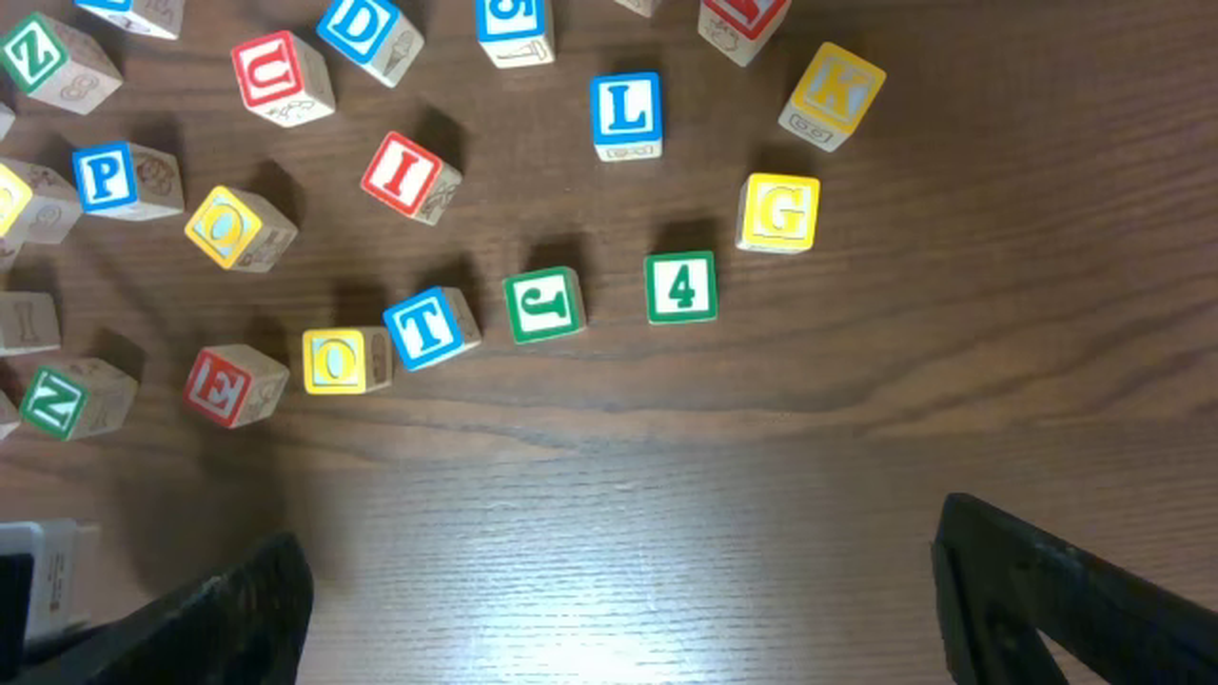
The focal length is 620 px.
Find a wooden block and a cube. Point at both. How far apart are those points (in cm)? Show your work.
Wooden block: pixel (276, 63), depth ≈ 28.2 cm
Cube: pixel (432, 326), depth ≈ 28.1 cm
Difference across the image ≈ 14.2 cm
Depth difference = 28.2 - 28.1 = 0.1 cm
Distance = sqrt(difference across the image^2 + depth difference^2) = sqrt(14.2^2 + 0.1^2) = 14.2 cm
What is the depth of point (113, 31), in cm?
32.1
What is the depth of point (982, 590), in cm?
8.2
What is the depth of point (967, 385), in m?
0.29
